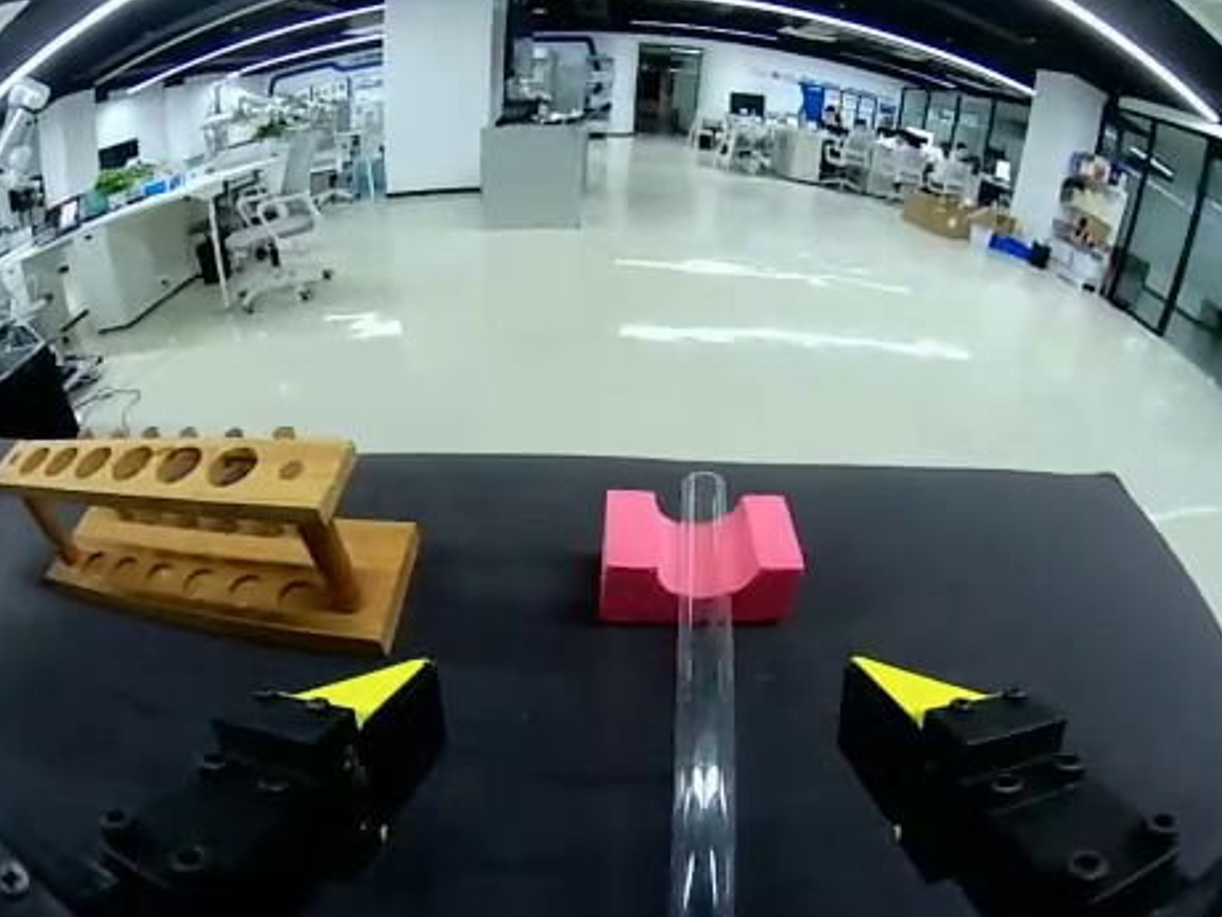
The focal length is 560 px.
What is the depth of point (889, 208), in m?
5.166
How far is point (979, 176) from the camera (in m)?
4.870
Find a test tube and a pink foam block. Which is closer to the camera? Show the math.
Test tube: pixel (701, 833), depth ≈ 15.1 cm
Pink foam block: pixel (759, 568), depth ≈ 21.4 cm
Depths: 15.1 < 21.4
Closer to the camera: test tube
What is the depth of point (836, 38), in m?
4.743
